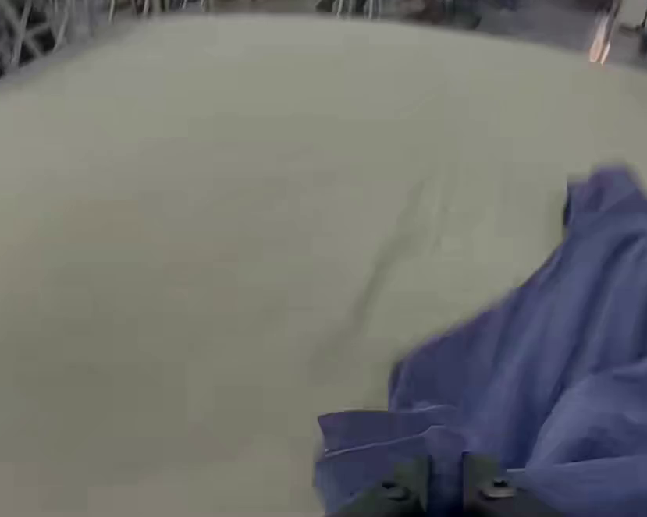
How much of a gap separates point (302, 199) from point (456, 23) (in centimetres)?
412.5

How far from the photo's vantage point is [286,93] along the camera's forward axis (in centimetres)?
66.0

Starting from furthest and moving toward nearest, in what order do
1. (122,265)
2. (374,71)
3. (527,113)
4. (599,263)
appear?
(374,71) > (527,113) > (122,265) > (599,263)

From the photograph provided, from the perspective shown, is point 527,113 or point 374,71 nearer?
point 527,113

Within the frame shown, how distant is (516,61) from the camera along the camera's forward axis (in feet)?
2.932

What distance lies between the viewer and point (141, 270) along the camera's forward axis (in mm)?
352

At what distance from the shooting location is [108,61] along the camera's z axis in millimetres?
886

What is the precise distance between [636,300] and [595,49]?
4953 millimetres

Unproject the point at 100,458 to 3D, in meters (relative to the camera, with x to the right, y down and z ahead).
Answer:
(-0.136, 0.112, 0.228)

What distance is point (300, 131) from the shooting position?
1.794ft

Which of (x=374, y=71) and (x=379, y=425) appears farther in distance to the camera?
(x=374, y=71)

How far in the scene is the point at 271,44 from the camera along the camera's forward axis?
35.81 inches

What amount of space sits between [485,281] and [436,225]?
0.078 m

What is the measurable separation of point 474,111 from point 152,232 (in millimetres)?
478

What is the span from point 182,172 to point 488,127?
40.1 cm

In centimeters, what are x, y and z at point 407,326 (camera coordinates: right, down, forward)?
(5.6, 4.7, 29.8)

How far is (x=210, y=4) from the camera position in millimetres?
4199

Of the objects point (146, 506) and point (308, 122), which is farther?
point (308, 122)

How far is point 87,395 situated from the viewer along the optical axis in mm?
261

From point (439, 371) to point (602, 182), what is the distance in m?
0.291

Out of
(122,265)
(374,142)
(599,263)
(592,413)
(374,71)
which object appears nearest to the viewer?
(592,413)

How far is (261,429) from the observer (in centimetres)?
24.3

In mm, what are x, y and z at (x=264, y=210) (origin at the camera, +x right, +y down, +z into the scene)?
(-55, -44, 411)
